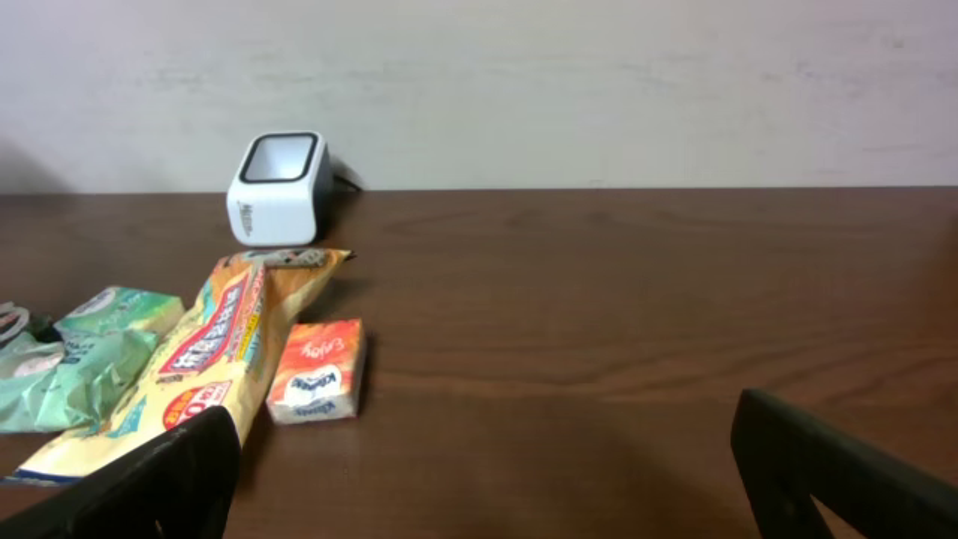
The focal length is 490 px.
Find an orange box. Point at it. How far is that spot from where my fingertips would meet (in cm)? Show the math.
Where the fingertips would meet: pixel (473, 445), depth ≈ 9.5 cm
Orange box: pixel (315, 391), depth ≈ 29.3 cm
Ahead = object depth - fingertip depth = 29.3 - 9.5 = 19.8 cm
Right of the fingertips ≈ -9.6 cm
Down from the fingertips ≈ 4.0 cm
Distance = √(ahead² + right² + down²) = √(19.8² + (-9.6)² + 4.0²) = 22.4 cm
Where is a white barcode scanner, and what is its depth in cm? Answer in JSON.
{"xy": [280, 186], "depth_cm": 48.2}
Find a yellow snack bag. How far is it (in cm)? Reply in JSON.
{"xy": [211, 367], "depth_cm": 29.6}
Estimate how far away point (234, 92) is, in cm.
57.3
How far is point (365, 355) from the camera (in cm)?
35.8
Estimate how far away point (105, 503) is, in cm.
6.3
